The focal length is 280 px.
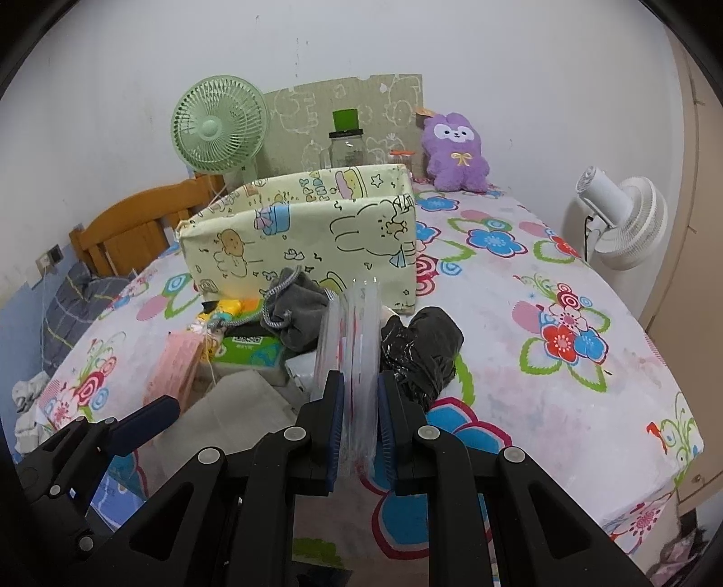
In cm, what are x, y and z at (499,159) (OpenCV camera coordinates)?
(36.7, -39.3, 58.3)

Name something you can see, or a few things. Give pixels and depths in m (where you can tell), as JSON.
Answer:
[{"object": "purple plush", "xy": [456, 153], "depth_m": 0.486}, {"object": "clear plastic packet", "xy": [354, 325]}, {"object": "white fan", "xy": [623, 216]}]

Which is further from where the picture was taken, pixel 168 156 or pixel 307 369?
pixel 168 156

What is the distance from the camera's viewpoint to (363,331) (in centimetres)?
13.5

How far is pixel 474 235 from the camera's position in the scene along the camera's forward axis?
339 millimetres

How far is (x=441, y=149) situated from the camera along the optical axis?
49.8 centimetres

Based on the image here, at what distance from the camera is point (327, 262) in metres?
0.200

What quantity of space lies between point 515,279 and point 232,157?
52.9 cm

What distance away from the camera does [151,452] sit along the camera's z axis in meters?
0.136

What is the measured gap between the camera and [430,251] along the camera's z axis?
0.310 metres

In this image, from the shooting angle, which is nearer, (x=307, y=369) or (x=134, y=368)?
(x=307, y=369)

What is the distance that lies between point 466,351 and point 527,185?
0.685 m

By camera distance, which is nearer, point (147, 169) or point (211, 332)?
point (211, 332)

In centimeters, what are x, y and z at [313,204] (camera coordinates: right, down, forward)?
(-3.0, -6.9, 17.4)

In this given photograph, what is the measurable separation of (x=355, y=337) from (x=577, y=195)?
882 mm

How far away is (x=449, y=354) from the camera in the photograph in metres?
0.162

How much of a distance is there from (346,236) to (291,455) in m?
0.148

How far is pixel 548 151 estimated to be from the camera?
540 millimetres
